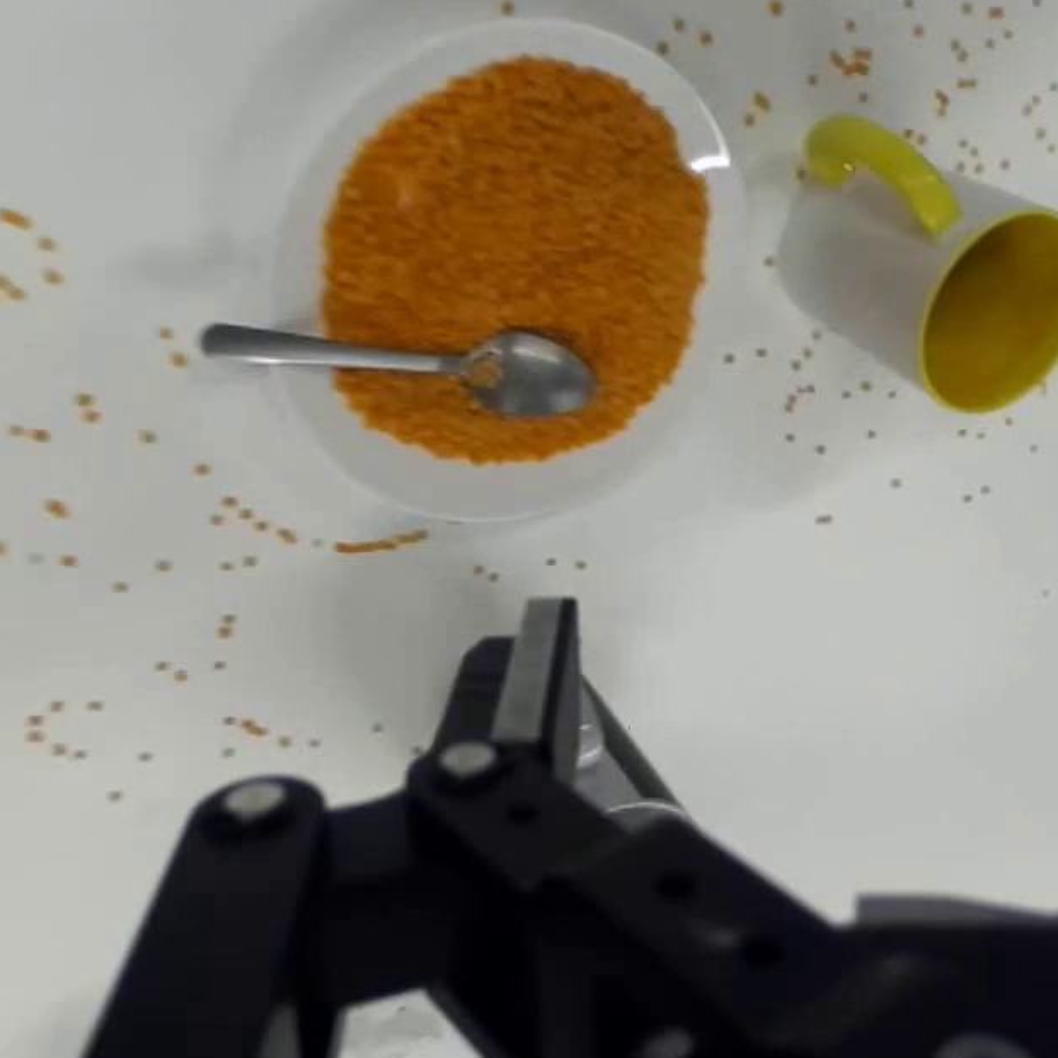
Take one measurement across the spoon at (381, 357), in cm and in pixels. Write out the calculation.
True size ≈ 14.3 cm
Edge pixels: (202, 335), (592, 384)
Apparent size = √((592 - 202)² + (384 - 335)²) = 393 px
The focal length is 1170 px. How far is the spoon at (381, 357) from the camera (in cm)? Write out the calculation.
Depth = focal length · true size / apparent size = 1170 · 14.3 / 393 = 42.6 cm
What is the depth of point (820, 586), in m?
0.599
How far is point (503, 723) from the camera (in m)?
0.124
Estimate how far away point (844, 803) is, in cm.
69.6
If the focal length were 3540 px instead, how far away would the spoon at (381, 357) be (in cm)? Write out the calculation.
Depth = focal length · true size / apparent size = 3540 · 14.3 / 393 = 128.8 cm
